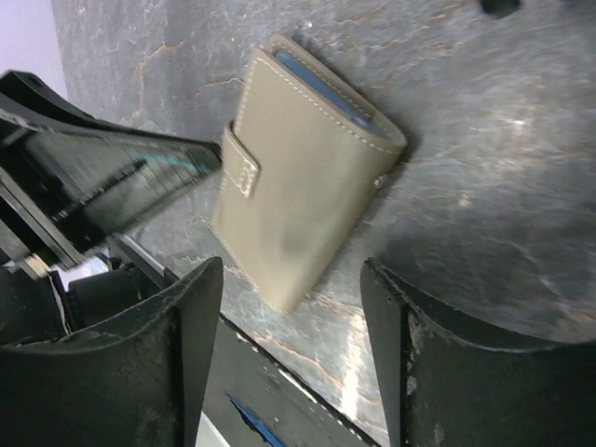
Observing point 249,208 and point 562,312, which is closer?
point 562,312

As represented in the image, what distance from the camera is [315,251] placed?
15.5 cm

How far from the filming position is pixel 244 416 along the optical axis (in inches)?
10.41

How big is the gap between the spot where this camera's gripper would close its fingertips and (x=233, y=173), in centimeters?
5.8

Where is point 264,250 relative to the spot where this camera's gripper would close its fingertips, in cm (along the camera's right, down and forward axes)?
(-1.3, -0.5, 2.7)

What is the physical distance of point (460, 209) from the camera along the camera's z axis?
0.391 ft

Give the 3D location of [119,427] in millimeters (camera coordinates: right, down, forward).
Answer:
(-32, 37, 65)

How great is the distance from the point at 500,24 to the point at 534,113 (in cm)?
2.6

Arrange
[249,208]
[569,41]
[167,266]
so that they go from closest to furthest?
[569,41], [249,208], [167,266]

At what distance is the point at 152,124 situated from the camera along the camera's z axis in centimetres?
29.2

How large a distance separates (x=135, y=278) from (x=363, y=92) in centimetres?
30.3

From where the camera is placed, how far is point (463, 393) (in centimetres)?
6.1

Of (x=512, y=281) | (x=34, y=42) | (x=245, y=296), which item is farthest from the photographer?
(x=34, y=42)

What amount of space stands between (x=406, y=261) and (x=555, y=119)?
66 millimetres

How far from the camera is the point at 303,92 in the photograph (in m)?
0.134

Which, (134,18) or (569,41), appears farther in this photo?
(134,18)

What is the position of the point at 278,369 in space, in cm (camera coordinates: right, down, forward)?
(-1.1, 8.9, 22.4)

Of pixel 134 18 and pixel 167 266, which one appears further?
pixel 167 266

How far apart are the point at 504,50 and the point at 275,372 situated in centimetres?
20.2

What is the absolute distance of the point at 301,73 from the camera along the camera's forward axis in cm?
14.0

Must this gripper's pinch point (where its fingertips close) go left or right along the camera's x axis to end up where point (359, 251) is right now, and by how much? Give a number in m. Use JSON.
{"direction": "right", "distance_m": 0.029}

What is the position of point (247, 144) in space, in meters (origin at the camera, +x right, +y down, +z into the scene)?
(-0.022, -0.036, 0.165)

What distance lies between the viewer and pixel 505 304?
115mm

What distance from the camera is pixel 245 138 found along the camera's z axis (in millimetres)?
165

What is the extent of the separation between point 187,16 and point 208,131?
69 mm

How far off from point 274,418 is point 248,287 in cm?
9.0

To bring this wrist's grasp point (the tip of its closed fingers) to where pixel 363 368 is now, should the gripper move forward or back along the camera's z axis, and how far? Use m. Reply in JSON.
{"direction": "forward", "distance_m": 0.019}
